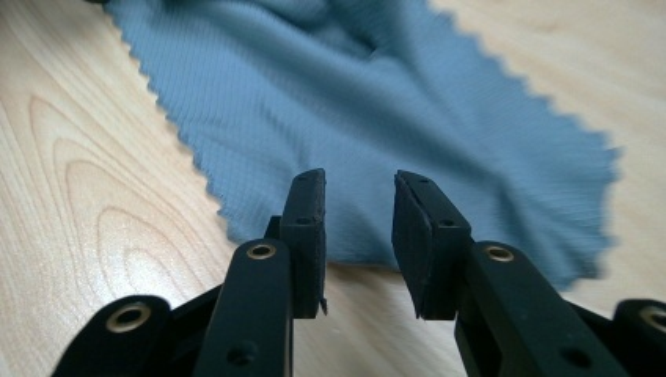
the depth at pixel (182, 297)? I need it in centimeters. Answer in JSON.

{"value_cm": 11.8}

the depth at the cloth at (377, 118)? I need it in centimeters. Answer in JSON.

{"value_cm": 13.7}

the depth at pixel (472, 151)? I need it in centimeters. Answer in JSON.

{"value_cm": 12.5}

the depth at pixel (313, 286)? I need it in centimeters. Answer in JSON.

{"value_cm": 7.5}

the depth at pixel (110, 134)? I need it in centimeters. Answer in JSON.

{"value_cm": 14.9}

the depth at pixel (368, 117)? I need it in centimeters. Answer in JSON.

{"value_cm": 13.9}

